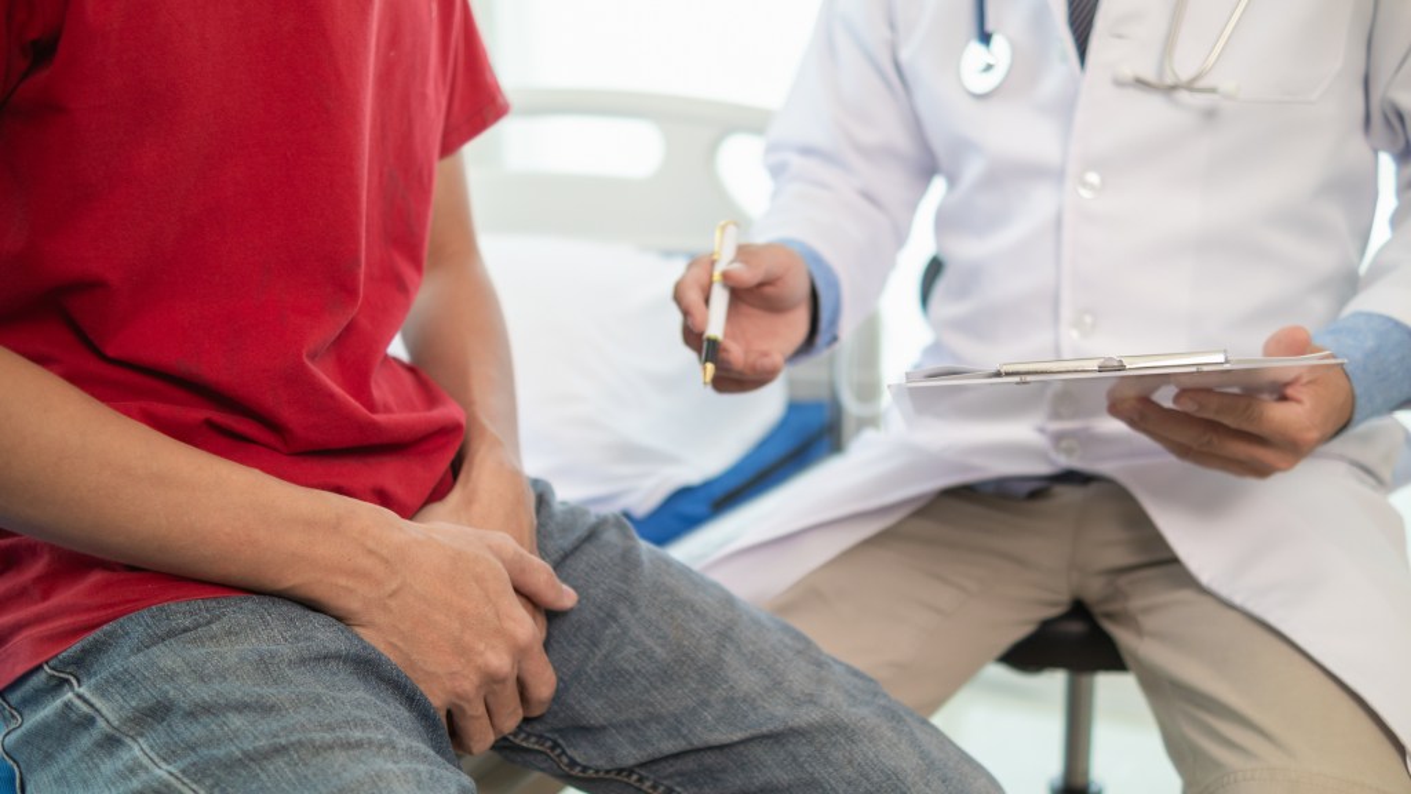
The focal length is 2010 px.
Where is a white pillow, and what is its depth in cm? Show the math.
Pixel: (612, 374)
Endpoints: (511, 235), (695, 484)
Size in the image = sqrt((695 - 511)**2 + (484 - 235)**2) = 310 px
Real size ~ 33.0 cm
Depth = focal length * real size / size in the image = 2010 * 33.0 / 310 = 214.0 cm
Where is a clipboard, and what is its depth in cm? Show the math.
Pixel: (1136, 372)
Endpoints: (894, 385), (1344, 363)
Size in the image = sqrt((1344 - 894)**2 + (385 - 363)**2) = 451 px
Real size ~ 28.4 cm
Depth = focal length * real size / size in the image = 2010 * 28.4 / 451 = 126.6 cm
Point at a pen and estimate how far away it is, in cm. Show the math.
Pixel: (717, 298)
Endpoints: (706, 385), (728, 221)
Size in the image = sqrt((728 - 706)**2 + (385 - 221)**2) = 165 px
Real size ~ 12.0 cm
Depth = focal length * real size / size in the image = 2010 * 12.0 / 165 = 146.2 cm
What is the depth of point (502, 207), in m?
2.63
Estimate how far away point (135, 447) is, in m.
1.13
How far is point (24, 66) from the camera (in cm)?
113.5
